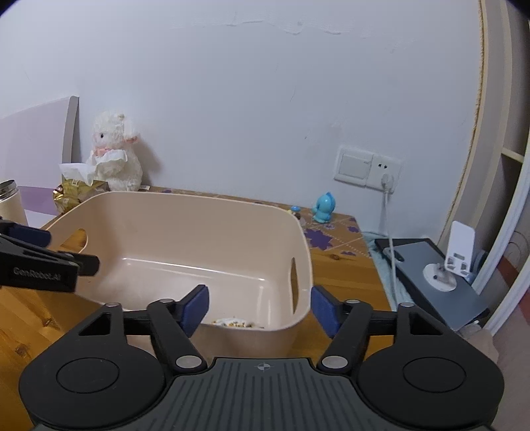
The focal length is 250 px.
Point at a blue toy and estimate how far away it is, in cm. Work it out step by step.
Location: (324, 207)
Edges: (318, 222), (329, 192)
Size in the image = √((329 - 318)² + (222 - 192)²) = 32 px
Physical size ≈ 7.5 cm
Distance = focal length · physical size / size in the image = 250 · 7.5 / 32 = 58.6 cm
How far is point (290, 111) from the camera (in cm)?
54.0
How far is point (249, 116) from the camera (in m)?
0.55
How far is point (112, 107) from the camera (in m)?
0.55
